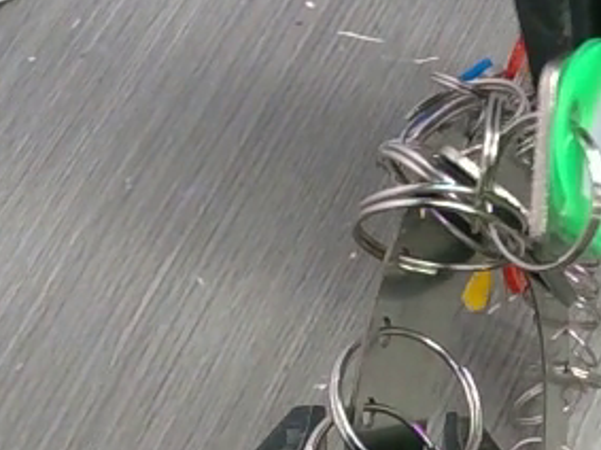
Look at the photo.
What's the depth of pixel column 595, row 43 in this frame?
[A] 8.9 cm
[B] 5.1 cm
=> A
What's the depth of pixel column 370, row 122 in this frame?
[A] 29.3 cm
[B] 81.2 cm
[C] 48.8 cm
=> A
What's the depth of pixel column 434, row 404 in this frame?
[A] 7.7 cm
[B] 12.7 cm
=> B
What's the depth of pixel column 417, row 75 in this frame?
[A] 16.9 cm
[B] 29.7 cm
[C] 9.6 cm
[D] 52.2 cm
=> B
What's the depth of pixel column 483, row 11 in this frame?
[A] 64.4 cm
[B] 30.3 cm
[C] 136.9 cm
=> B
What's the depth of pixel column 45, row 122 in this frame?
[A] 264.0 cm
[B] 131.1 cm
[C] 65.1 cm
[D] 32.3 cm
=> D
